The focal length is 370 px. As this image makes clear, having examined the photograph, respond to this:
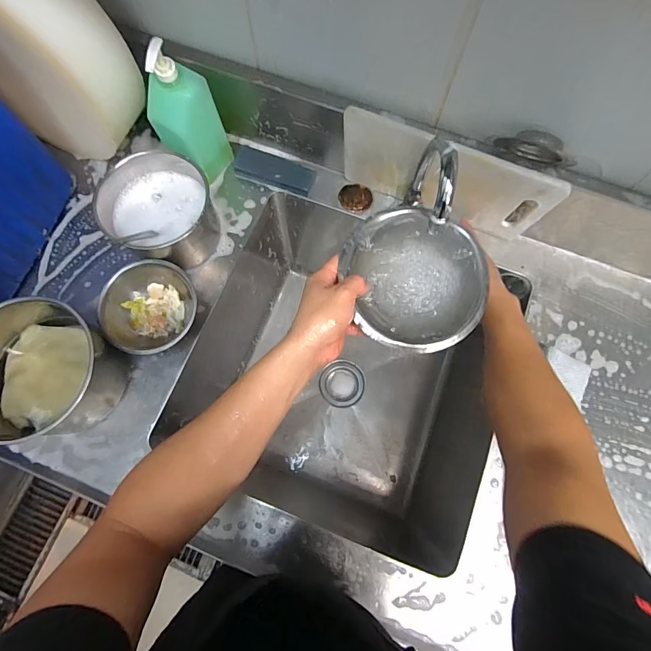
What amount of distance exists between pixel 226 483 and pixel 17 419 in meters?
0.413

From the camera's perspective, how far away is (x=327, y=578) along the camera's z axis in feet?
1.790

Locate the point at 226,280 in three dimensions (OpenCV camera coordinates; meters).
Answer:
(-0.181, -0.081, 0.680)

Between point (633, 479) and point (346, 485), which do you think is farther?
point (346, 485)

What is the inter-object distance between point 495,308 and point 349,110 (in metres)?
0.350

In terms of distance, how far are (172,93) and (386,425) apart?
819mm

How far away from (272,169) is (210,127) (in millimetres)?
129

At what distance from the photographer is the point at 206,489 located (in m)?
0.352

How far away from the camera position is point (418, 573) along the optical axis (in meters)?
0.551

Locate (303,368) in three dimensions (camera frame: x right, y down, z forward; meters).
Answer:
(-0.023, 0.043, 0.380)

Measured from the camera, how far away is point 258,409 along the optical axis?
0.369 meters

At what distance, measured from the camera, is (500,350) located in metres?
0.469

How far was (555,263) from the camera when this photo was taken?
68.1 cm

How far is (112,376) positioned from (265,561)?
1.216 feet

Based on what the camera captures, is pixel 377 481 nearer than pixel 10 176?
No

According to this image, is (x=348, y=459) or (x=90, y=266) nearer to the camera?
(x=90, y=266)

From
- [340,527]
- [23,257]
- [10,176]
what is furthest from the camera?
[340,527]

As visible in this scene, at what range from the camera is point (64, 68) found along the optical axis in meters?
0.521

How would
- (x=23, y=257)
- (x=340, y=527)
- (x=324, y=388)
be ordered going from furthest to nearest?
(x=324, y=388) > (x=340, y=527) > (x=23, y=257)

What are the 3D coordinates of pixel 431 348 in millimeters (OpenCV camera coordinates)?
(118, 26, 418)

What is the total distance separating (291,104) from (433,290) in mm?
450

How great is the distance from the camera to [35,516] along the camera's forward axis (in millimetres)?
1386

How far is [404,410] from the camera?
96.6cm
